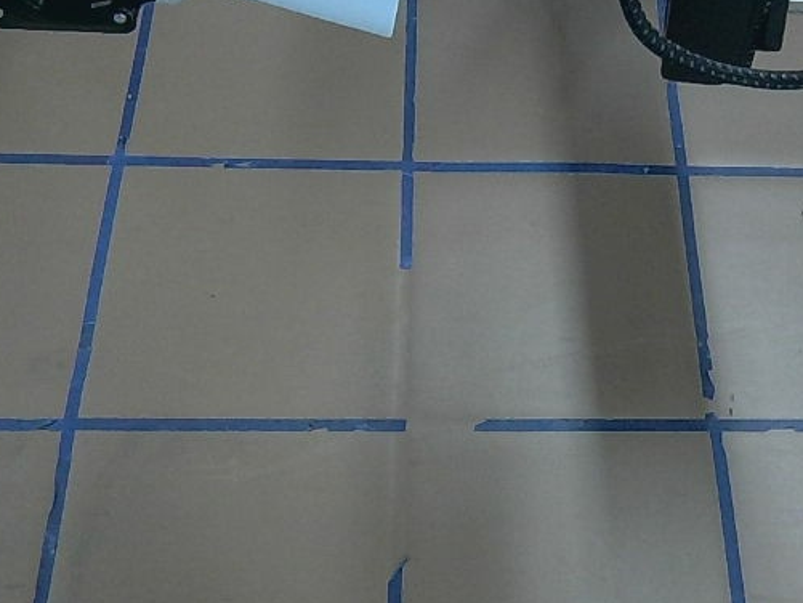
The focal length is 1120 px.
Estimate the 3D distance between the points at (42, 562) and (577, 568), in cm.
38.0
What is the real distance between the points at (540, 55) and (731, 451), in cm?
40.7
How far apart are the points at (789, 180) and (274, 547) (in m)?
0.531
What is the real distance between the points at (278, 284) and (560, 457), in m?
0.268
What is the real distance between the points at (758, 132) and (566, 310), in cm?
25.7
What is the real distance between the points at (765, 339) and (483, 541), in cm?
28.2
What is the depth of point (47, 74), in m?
0.997
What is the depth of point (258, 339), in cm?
88.3
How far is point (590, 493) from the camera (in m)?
0.830
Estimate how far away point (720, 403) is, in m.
0.872
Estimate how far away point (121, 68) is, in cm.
100.5
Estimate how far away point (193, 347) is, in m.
0.875
